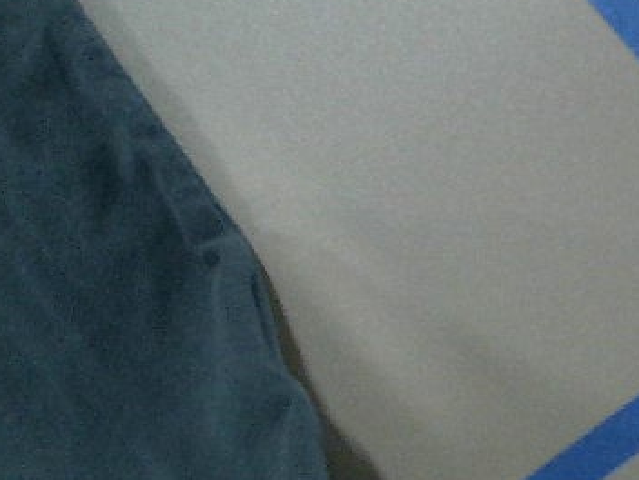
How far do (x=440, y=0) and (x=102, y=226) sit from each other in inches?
3.97

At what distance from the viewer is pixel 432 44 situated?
0.652 ft

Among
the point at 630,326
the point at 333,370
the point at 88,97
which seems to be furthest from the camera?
the point at 88,97

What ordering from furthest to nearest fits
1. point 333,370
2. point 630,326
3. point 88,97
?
1. point 88,97
2. point 333,370
3. point 630,326

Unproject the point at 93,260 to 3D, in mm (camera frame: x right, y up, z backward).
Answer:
(-57, -5, -218)

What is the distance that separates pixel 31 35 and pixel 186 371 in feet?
0.32

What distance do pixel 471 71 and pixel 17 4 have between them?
4.85 inches

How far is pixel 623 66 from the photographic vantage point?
18.5cm

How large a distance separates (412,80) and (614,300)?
2.74 inches

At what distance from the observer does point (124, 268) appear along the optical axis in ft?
0.71

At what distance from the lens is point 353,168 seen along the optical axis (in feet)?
0.67

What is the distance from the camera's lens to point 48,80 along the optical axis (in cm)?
22.6

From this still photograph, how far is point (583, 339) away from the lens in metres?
0.18

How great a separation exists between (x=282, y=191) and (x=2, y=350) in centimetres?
8.4

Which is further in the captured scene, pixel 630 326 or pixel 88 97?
pixel 88 97

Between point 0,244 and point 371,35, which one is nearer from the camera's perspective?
point 371,35

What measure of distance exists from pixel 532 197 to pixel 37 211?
0.13 metres

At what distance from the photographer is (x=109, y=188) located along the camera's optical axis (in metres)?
0.22

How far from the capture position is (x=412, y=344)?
0.645ft

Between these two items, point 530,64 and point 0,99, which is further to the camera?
point 0,99

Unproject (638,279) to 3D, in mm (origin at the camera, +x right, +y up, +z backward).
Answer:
(71, -9, -182)

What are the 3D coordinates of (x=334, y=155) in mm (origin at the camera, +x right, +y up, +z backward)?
(4, 20, -205)

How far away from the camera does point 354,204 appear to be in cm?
20.3
